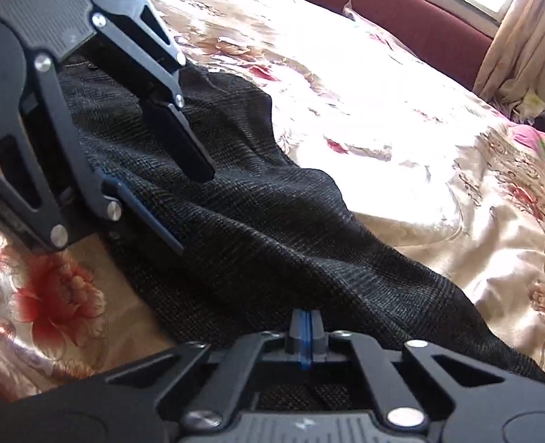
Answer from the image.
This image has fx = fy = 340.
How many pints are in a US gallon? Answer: Eight pints
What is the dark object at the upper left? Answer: It is a black robotic gripper with jaws and visible screws.
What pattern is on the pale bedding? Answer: The pale bedding has a floral pattern with reddish flowers.
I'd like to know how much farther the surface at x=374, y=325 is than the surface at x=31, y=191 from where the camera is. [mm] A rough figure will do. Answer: 69 millimeters.
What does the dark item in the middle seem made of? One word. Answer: Fabric
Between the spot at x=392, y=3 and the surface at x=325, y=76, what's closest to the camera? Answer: The surface at x=325, y=76.
